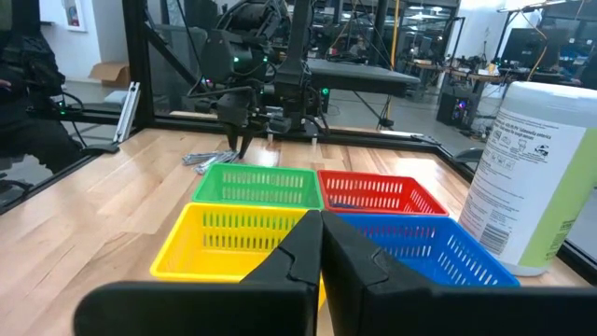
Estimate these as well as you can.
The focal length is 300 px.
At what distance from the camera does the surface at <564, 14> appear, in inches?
The depth of the surface at <564, 14> is 139.9 in.
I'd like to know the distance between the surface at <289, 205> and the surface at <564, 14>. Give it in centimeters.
Measured in 3D, the distance from the surface at <289, 205> to the surface at <564, 14> is 484.2 cm.
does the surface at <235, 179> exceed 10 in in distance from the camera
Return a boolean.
True
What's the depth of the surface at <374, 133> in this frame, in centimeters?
The distance between the lens and the surface at <374, 133> is 81.9 cm.
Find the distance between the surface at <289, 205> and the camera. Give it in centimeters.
From where the picture was taken, the surface at <289, 205> is about 44.6 cm away.
